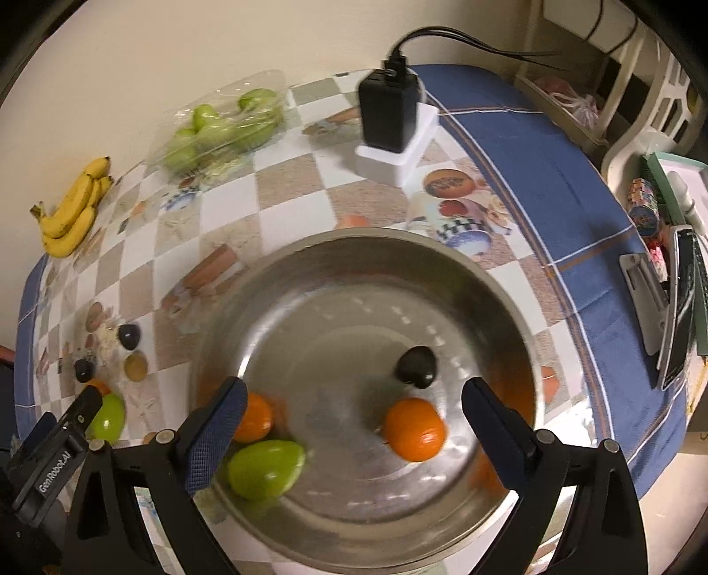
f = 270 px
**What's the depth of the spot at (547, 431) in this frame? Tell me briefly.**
About 6 centimeters.

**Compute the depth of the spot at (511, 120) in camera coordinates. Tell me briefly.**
Maybe 25 centimeters.

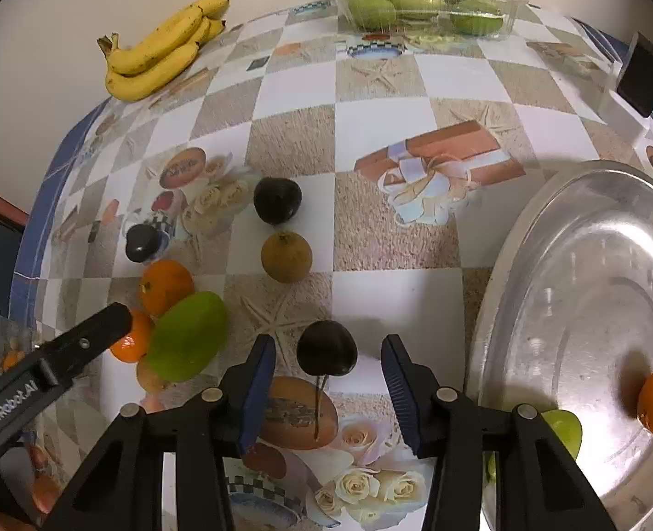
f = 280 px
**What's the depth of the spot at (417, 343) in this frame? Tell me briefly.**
About 13 centimeters.

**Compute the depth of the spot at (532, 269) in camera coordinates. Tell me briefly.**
Maybe 11 centimeters.

